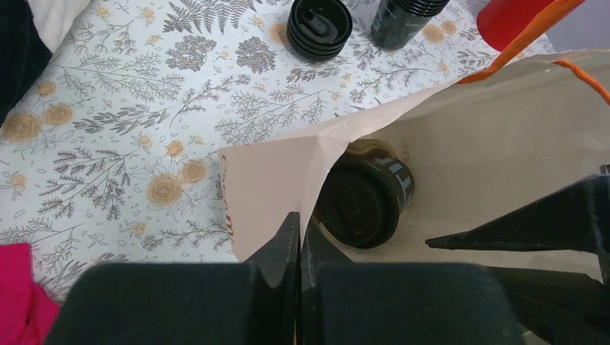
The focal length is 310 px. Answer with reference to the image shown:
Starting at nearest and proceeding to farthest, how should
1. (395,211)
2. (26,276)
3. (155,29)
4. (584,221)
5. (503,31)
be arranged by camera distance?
(584,221)
(395,211)
(26,276)
(155,29)
(503,31)

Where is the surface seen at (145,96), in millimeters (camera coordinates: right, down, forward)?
(-211, -104, 403)

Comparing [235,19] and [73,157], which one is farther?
[235,19]

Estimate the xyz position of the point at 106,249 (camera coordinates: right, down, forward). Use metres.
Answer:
(-0.225, 0.083, 0.346)

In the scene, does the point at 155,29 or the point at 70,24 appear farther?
the point at 155,29

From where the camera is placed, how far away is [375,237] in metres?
0.283

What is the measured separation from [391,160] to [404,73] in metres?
0.258

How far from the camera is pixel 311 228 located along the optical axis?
0.119m

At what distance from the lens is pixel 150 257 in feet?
1.156

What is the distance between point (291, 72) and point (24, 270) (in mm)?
394

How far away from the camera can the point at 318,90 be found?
45.7 centimetres

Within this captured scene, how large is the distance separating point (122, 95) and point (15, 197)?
0.165 metres

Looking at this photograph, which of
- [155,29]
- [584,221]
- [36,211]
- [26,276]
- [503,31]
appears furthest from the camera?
[503,31]

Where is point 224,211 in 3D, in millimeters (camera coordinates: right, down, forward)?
(-100, 44, 380)

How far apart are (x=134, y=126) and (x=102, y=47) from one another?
4.94 inches

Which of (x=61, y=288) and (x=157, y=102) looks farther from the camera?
(x=157, y=102)

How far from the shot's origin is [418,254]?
0.949 feet

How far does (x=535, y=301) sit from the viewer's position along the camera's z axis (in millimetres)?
118

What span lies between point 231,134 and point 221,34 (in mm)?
160

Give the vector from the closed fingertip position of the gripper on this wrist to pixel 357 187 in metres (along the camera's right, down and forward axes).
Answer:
(0.049, -0.008, 0.136)

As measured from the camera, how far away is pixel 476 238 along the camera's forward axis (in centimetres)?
14.8

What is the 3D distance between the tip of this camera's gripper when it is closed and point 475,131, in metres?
0.207

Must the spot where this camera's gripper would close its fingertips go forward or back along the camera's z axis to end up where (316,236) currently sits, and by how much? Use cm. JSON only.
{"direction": "back", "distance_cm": 4.1}

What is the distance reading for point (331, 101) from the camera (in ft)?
1.499

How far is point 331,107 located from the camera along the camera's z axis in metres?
0.453

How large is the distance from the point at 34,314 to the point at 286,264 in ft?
1.186

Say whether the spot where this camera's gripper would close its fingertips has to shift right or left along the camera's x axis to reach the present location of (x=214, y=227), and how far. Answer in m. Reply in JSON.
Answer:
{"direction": "left", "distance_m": 0.109}
